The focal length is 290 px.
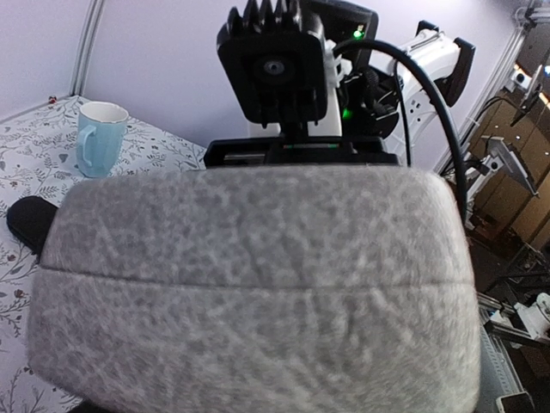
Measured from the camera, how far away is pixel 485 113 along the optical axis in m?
0.610

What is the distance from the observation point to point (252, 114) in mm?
124

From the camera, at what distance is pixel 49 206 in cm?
29.5

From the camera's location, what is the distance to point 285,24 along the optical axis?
81mm

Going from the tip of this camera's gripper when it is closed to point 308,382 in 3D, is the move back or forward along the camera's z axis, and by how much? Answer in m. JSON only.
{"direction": "back", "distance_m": 0.053}

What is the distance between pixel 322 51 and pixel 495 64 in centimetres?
80.5

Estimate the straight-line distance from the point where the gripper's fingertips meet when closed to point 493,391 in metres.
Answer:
0.619

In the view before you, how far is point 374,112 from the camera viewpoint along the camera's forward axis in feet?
0.776

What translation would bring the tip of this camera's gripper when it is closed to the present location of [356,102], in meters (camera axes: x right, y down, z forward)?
(0.071, -0.137, 0.140)

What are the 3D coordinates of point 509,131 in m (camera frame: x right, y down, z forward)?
(3.035, -0.913, 2.837)

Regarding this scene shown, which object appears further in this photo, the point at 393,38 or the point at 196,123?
the point at 196,123

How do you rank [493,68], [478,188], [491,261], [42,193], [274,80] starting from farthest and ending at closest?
[491,261]
[478,188]
[493,68]
[42,193]
[274,80]

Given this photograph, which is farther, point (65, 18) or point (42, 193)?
point (65, 18)

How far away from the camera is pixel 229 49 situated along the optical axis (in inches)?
3.53

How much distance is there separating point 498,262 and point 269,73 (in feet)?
15.447

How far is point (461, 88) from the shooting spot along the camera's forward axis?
0.362 metres

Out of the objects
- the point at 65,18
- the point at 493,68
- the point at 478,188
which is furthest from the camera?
the point at 478,188

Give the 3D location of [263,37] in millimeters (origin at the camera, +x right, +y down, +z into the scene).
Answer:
(-3, -53, 84)

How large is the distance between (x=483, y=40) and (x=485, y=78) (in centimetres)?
10.4

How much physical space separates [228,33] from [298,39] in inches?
0.91

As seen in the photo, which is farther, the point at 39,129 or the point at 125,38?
the point at 125,38

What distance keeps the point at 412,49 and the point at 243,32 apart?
0.316 meters

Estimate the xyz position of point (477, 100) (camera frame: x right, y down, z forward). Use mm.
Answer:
(544, -271, 616)

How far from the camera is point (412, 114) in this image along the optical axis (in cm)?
41.5

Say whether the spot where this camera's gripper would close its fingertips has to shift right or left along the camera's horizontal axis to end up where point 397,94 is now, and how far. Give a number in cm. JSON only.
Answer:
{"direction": "right", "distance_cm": 12.2}

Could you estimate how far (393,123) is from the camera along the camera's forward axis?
0.844ft

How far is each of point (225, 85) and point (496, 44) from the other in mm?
723
